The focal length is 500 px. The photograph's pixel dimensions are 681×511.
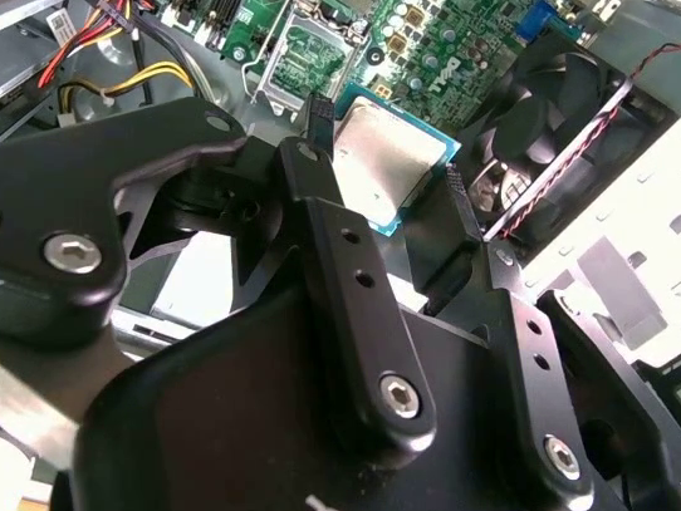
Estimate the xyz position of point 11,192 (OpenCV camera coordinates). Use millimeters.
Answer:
(-47, -9, 70)

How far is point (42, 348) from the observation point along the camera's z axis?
2.65 inches

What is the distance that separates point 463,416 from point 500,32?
299 mm

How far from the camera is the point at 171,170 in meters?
0.097

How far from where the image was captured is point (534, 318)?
10.5 centimetres

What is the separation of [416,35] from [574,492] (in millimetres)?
299

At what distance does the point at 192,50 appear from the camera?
320 millimetres

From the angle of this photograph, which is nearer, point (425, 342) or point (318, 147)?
point (425, 342)

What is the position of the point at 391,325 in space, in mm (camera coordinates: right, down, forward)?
(8, 11, 80)

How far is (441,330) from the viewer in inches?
3.83

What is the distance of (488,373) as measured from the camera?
94 millimetres

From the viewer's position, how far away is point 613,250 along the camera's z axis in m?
0.374

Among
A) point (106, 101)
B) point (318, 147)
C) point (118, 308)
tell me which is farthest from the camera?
point (106, 101)

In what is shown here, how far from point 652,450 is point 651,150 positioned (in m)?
0.140

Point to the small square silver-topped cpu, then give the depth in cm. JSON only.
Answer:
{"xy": [377, 175], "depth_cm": 15.8}

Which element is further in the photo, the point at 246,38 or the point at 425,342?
the point at 246,38

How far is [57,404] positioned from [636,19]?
0.302 meters

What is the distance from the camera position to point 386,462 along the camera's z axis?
6.5 centimetres
